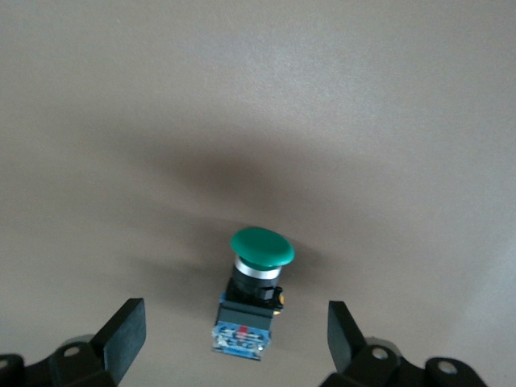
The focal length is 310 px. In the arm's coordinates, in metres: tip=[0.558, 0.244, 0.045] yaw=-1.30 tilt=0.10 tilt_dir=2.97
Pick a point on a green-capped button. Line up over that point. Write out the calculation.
Green-capped button: at (255, 298)
Going straight down, the gripper lands at: (243, 286)
Error right in the image ~ 0.007 m
Error up in the image ~ -0.008 m
Image right, in the arm's axes = (cos(yaw), sin(yaw)) = (cos(-1.30), sin(-1.30)) = (0.267, -0.964)
Image up, in the arm's axes = (-sin(yaw), cos(yaw)) = (0.964, 0.267)
Move = error right * image right + error up * image up = 0.007 * (0.267, -0.964) + (-0.008) * (0.964, 0.267) = (-0.006, -0.009) m
Goal = tip + move = (0.558, 0.244) + (-0.006, -0.009) = (0.552, 0.235) m
Length of the move = sqrt((-0.006)**2 + (-0.009)**2) = 0.011 m
Lined up to begin with (within 0.02 m)? 0.011 < 0.02, so yes
